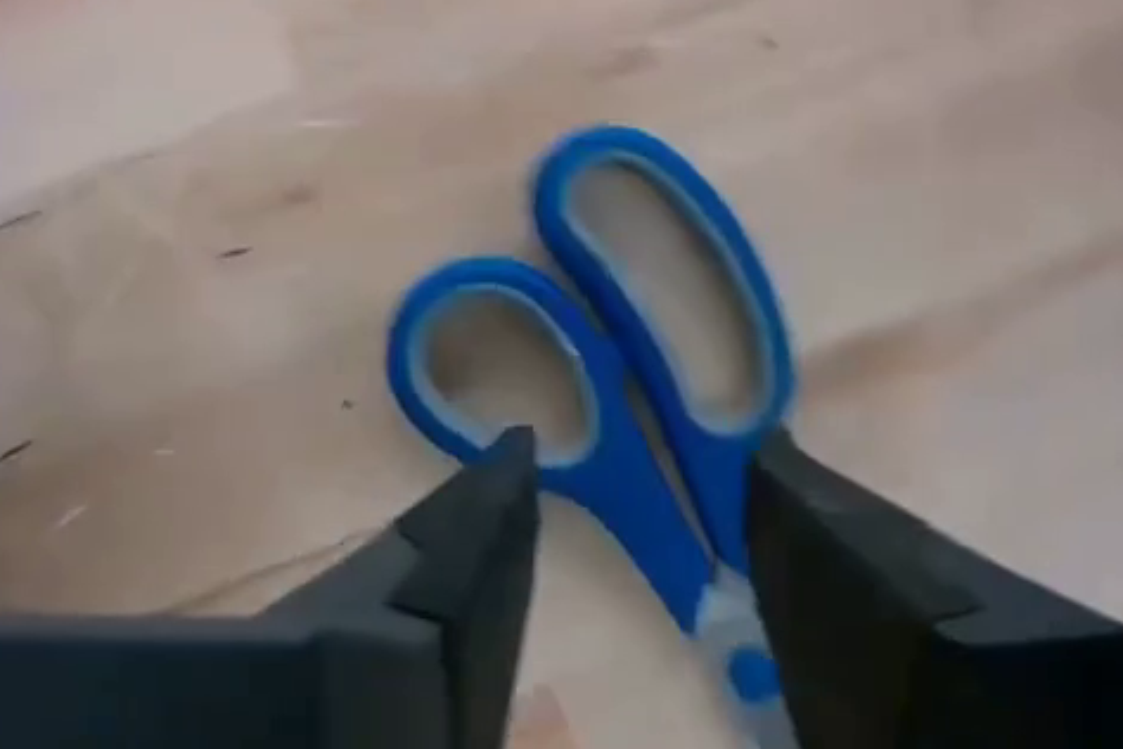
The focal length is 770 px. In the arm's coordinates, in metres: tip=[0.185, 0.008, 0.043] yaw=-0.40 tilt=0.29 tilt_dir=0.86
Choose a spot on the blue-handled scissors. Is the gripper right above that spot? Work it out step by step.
Blue-handled scissors: pixel (631, 375)
Where the gripper would land: (604, 408)
Offset right in the picture ≈ 0.006 m
Offset up in the picture ≈ 0.007 m
Picture right, in the arm's axes = (cos(yaw), sin(yaw)) = (cos(-0.40), sin(-0.40)) = (0.921, -0.389)
Picture up, in the arm's axes = (-sin(yaw), cos(yaw)) = (0.389, 0.921)
Move = offset right × picture right + offset up × picture up = 0.006 × (0.921, -0.389) + 0.007 × (0.389, 0.921) = (0.008, 0.004) m
Goal = tip + move = (0.185, 0.008) + (0.008, 0.004) = (0.193, 0.012) m
Length of the move = √(0.008² + 0.004²) = 0.009 m
Lined up (within 0.02 m)? 0.009 < 0.02, so yes
